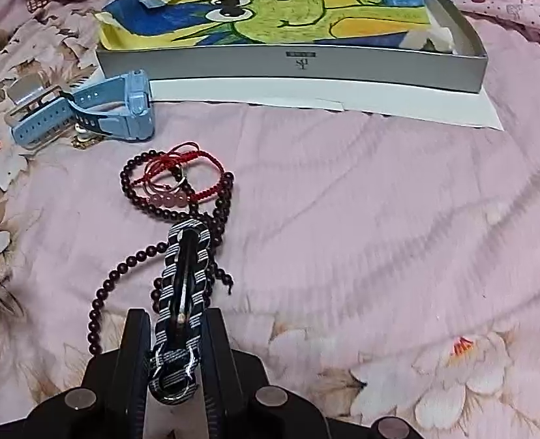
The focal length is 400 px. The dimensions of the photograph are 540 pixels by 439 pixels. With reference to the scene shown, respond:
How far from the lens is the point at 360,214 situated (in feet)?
0.731

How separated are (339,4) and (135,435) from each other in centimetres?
46.4

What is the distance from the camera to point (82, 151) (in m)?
0.266

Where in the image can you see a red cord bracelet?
(180, 163)

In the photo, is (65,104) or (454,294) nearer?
(454,294)

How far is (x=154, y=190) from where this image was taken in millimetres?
240

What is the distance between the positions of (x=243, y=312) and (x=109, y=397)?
0.366 ft

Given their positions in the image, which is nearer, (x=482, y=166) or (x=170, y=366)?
(x=170, y=366)

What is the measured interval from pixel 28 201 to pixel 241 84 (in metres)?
0.190

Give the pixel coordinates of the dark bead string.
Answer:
(180, 215)

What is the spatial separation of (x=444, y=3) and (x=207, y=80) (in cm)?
28.6

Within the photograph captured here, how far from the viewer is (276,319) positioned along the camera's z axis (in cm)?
18.0

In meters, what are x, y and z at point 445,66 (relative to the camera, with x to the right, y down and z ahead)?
(0.150, -0.120, 0.290)

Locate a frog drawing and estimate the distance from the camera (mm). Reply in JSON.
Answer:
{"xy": [284, 10], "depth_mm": 411}

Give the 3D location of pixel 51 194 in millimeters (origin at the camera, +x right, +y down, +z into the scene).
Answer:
(-143, -17, 237)

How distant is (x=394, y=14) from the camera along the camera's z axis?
1.315 feet

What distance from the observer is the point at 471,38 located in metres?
0.318

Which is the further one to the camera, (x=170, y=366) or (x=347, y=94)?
(x=347, y=94)

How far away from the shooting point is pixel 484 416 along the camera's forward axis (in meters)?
0.146

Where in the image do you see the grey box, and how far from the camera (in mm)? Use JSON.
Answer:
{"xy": [297, 68], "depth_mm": 311}

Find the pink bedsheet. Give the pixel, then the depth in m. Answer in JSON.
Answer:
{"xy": [408, 235], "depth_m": 0.212}

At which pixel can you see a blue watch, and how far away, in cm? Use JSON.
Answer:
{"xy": [89, 111], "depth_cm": 25.6}

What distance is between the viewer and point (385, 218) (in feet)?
0.724
